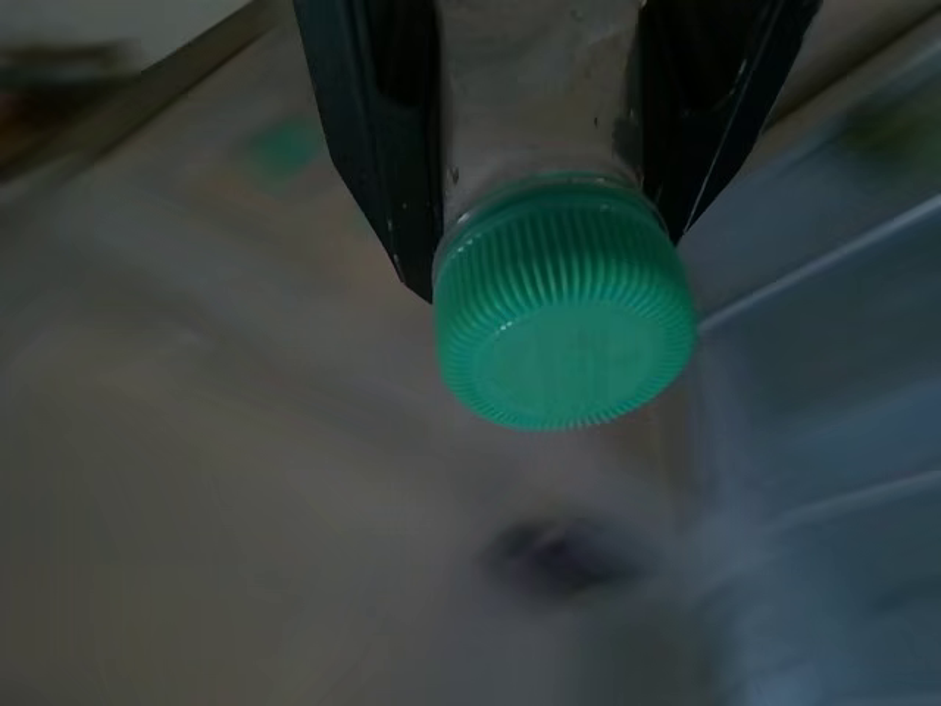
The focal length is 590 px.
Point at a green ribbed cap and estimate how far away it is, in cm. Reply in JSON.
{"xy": [566, 319], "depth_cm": 6.4}
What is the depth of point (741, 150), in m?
0.071
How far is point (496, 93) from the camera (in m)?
0.070
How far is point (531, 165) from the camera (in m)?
0.071
